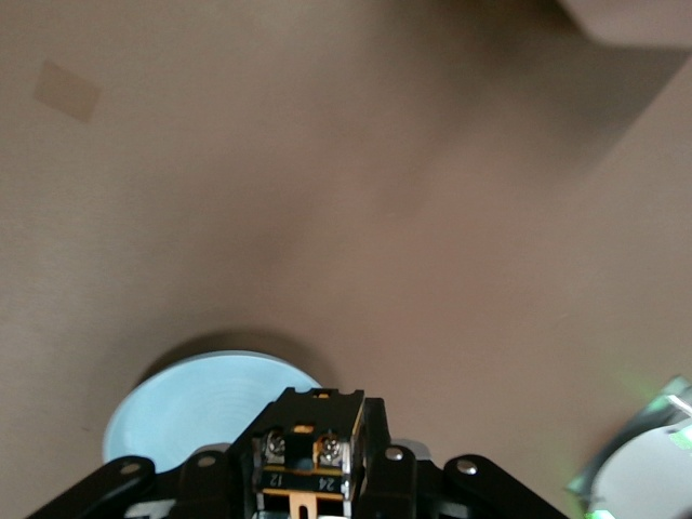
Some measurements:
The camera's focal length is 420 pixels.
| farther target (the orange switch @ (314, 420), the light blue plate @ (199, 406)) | the light blue plate |
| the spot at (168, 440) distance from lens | 351 mm |
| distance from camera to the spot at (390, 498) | 91 mm |
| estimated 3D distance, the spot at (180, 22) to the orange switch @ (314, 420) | 240 mm |
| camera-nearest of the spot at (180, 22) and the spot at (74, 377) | the spot at (180, 22) |
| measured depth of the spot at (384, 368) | 380 mm |
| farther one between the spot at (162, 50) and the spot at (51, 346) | the spot at (51, 346) |
